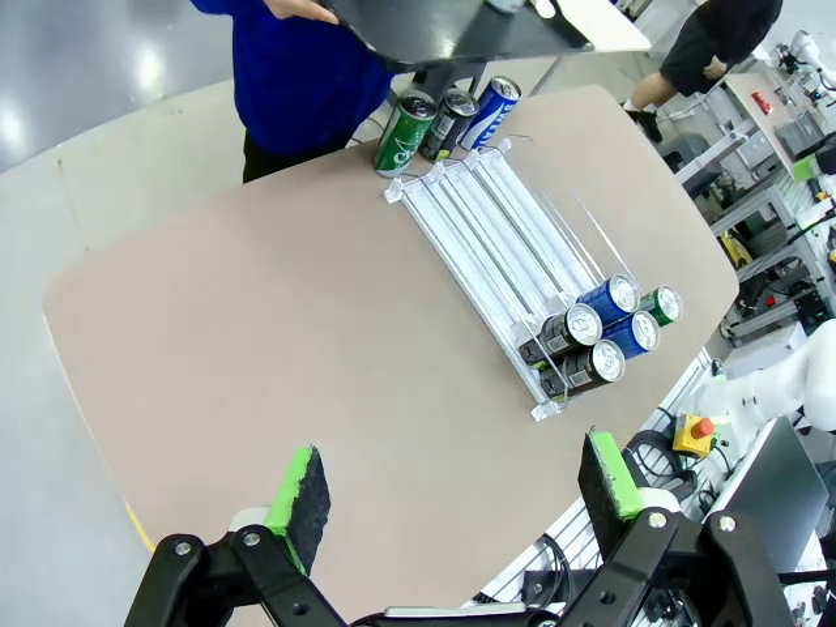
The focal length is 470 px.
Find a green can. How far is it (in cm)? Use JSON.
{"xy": [416, 110], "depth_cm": 55.0}
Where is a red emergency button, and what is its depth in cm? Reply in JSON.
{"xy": [703, 427], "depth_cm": 79.7}
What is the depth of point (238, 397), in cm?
49.4
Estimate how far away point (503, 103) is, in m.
0.638
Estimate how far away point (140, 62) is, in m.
1.556
